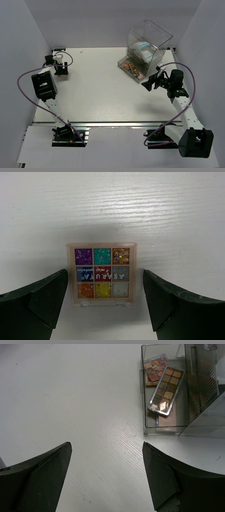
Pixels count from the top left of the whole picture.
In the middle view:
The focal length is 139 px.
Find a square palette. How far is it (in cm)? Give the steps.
Position in the image: (101, 274)
Opposite edges: (69, 275), (135, 273)
Size in the image = √((135 − 69)² + (275 − 273)²) = 66 px
Real size ≈ 7.0 cm
Depth = focal length × real size ÷ size in the image = 139 × 7.0 ÷ 66 = 14.7 cm
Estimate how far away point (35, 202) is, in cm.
13.2
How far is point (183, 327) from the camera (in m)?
0.067
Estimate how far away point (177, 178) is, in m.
0.131
